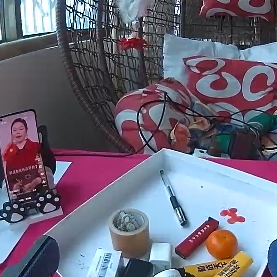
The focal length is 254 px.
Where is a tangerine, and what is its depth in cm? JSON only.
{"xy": [221, 243], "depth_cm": 30.3}
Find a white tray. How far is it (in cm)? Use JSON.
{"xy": [265, 208], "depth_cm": 39.3}
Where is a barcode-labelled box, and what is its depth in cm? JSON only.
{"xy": [105, 271], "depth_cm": 26.6}
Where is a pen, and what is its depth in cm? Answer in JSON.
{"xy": [172, 198], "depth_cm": 41.4}
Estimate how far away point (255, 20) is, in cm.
90.4
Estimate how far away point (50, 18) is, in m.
0.951
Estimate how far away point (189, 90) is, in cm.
85.9
